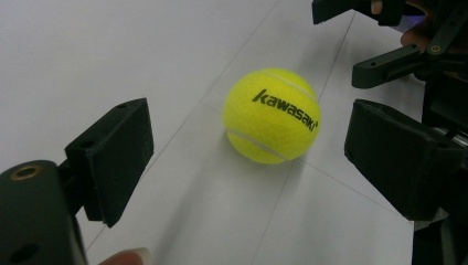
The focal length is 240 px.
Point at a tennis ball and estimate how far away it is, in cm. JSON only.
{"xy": [272, 108], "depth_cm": 13.9}
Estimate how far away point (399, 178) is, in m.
0.08
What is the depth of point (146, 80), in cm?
20.2
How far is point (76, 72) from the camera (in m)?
0.19
